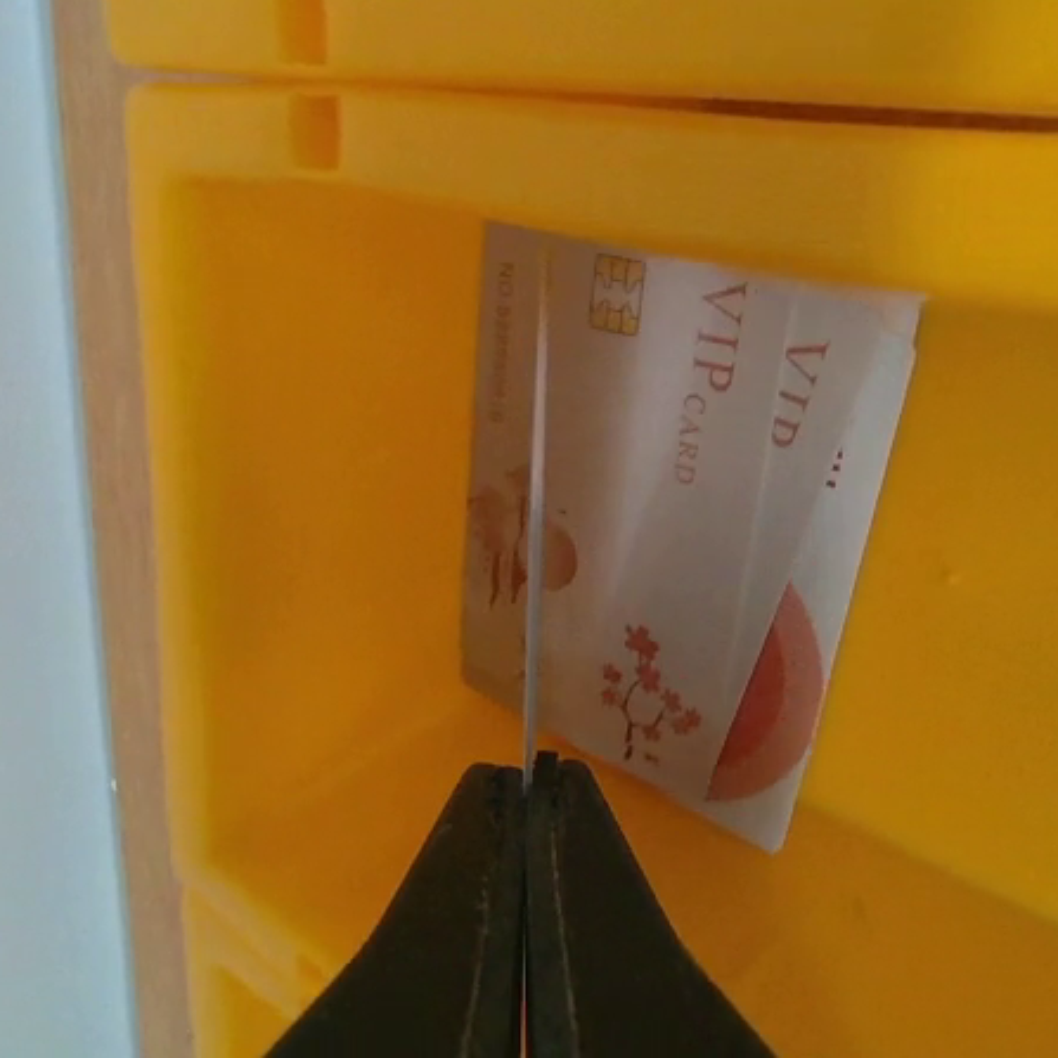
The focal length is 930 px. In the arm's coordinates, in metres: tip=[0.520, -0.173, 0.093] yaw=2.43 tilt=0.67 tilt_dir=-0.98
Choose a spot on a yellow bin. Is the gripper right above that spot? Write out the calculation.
Yellow bin: pixel (1030, 867)
Where the gripper would land: (762, 626)
Error right in the picture ≈ 0.039 m
Error up in the picture ≈ -0.035 m
Picture right, in the arm's axes = (cos(yaw), sin(yaw)) = (cos(2.43), sin(2.43)) = (-0.757, 0.653)
Picture up, in the arm's axes = (-sin(yaw), cos(yaw)) = (-0.653, -0.757)
Move = error right × picture right + error up × picture up = 0.039 × (-0.757, 0.653) + (-0.035) × (-0.653, -0.757) = (-0.007, 0.052) m
Target = tip + move = (0.520, -0.173) + (-0.007, 0.052) = (0.513, -0.121) m
Length of the move = √((-0.007)² + 0.052²) = 0.052 m
Lined up (within 0.02 m)? 0.052 ≥ 0.02, so no
